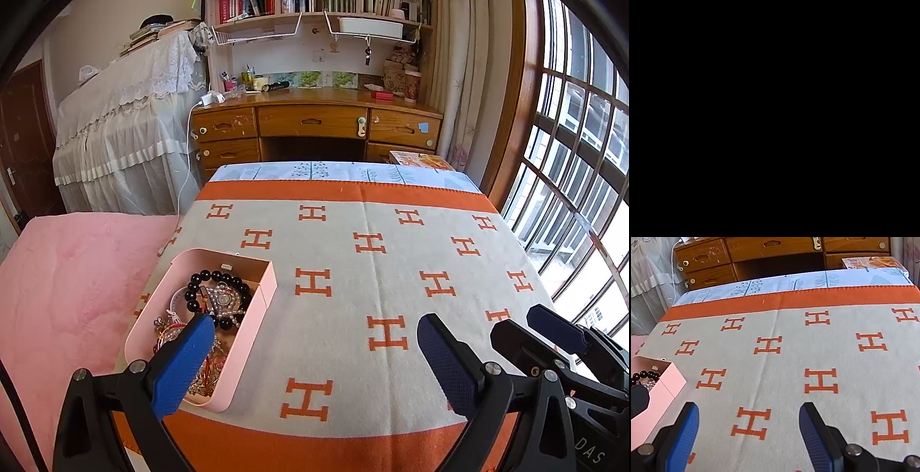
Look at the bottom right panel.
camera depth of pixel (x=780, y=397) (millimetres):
294
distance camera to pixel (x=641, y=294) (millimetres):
1256
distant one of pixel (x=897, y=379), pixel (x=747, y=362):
pixel (x=747, y=362)
